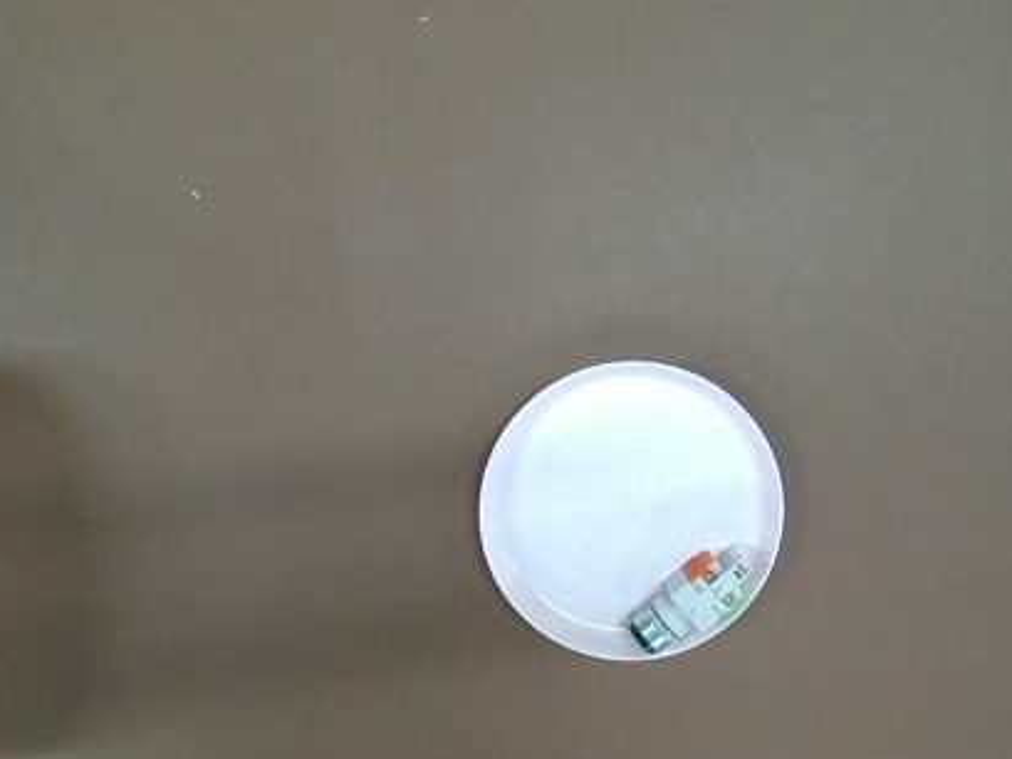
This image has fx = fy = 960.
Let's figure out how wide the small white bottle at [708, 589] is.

1.7 in

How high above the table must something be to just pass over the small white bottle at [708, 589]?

1.5 in

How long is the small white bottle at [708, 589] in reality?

3.5 in

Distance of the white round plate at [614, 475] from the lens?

23.3 in

